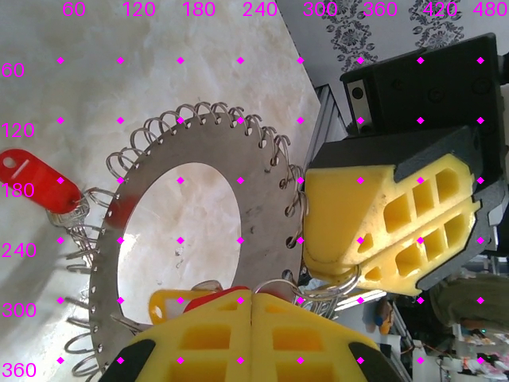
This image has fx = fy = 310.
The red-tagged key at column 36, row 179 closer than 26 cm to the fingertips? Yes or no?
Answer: yes
